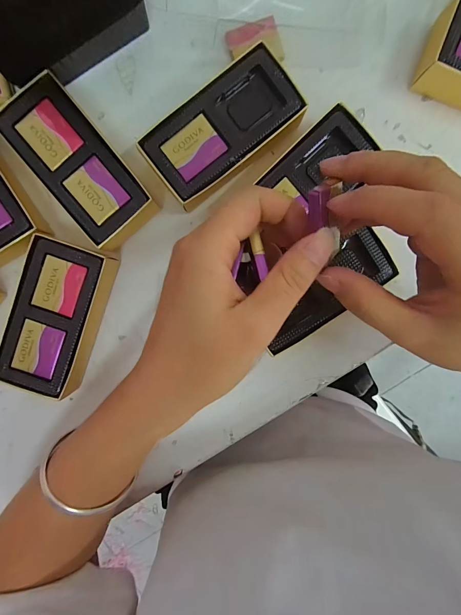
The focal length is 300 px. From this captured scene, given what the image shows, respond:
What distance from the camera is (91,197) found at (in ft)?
0.710

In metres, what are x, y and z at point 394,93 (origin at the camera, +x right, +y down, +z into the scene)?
(0.133, -0.173, 0.243)

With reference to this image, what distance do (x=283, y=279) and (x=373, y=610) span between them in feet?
0.568

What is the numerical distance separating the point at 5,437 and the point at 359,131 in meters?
0.377

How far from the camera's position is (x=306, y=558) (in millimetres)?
179

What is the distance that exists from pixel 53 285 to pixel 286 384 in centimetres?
20.3

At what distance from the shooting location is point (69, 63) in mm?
227

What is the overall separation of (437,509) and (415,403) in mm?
1017

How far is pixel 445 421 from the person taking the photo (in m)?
0.976

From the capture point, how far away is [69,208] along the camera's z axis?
0.216m

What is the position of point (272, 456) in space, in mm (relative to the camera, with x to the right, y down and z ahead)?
(40, 142, 285)

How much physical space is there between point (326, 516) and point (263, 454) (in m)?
0.095

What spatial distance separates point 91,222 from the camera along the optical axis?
218 millimetres

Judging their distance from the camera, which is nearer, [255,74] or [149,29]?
[255,74]

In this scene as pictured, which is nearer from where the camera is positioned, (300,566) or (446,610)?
(446,610)

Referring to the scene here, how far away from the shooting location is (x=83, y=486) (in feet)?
0.535

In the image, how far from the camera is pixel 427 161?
0.394 ft

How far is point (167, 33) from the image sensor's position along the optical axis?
23.6 cm

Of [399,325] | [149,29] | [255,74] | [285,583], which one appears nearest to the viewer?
[399,325]

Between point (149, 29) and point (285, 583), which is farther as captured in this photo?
point (149, 29)

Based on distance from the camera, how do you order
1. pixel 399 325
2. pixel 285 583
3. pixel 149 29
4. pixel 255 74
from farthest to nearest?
pixel 149 29, pixel 255 74, pixel 285 583, pixel 399 325

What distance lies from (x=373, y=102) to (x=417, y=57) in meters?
0.047

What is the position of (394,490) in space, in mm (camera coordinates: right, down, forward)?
(110, 122, 200)
